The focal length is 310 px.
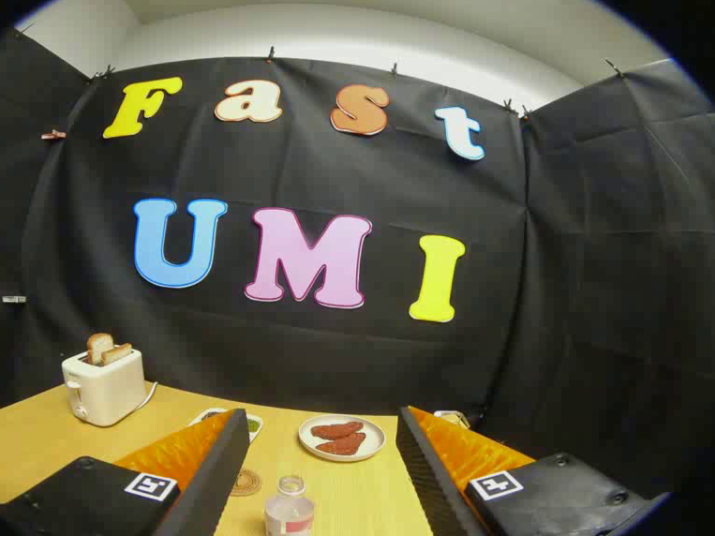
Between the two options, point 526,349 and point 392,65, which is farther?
point 392,65

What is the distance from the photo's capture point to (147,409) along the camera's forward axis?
21.80 inches

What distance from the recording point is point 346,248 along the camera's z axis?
87.2cm

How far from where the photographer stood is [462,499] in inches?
2.32

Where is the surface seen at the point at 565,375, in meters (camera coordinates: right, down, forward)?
(0.641, 0.351, 0.716)

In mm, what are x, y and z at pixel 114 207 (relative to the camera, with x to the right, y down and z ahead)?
(-781, -247, 755)

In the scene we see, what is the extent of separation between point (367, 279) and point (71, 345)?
106.6 cm

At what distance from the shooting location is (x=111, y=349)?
0.52m

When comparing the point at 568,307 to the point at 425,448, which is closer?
the point at 425,448

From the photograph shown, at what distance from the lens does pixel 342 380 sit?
84.1 cm

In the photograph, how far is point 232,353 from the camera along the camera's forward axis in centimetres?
79.4

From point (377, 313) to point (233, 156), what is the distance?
700mm

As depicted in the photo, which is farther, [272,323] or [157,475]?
[272,323]

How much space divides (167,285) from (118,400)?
1.387 feet

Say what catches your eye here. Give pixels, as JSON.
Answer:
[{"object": "table", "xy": [22, 453]}]

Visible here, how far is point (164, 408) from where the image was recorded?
1.903ft

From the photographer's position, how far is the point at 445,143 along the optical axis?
3.199 feet

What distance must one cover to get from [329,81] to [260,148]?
41.5 centimetres
